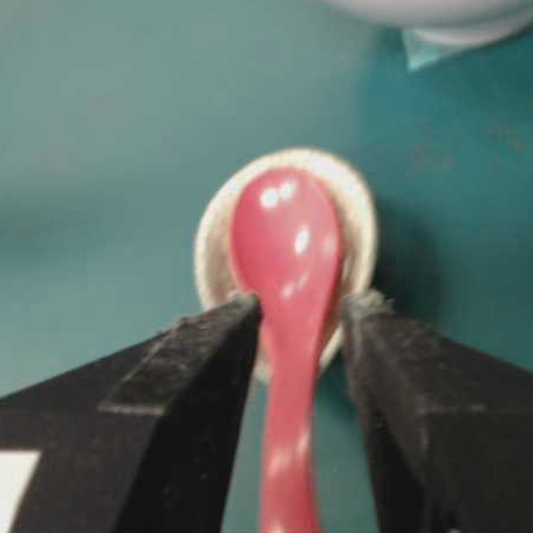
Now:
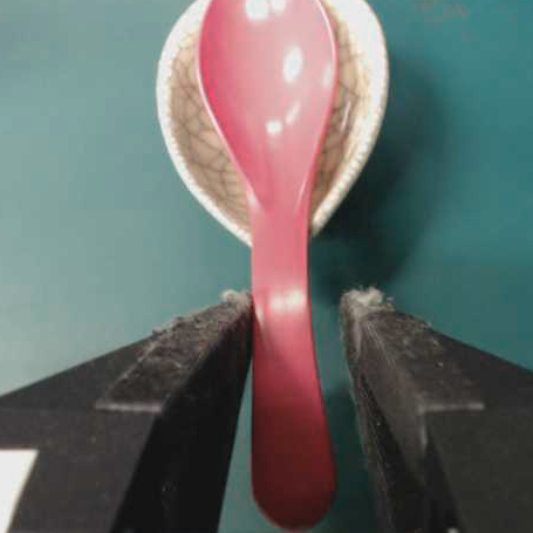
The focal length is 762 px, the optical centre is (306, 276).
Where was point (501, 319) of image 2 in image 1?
hidden
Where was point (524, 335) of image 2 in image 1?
hidden
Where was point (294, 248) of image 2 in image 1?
[295, 390]
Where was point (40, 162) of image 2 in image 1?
[117, 319]
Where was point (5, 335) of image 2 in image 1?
hidden
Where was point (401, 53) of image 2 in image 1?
[398, 201]
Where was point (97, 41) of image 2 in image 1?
[159, 213]
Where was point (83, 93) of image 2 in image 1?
[149, 258]
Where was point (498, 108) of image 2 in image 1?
[479, 243]
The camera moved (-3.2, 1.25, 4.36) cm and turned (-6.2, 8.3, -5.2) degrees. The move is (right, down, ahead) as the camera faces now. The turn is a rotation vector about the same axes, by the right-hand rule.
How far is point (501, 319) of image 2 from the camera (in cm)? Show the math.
Same point in image 1: hidden, so can't triangulate
Estimated depth ≈ 18.7 cm
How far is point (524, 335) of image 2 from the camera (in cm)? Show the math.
Same point in image 1: hidden, so can't triangulate
Estimated depth ≈ 18.4 cm
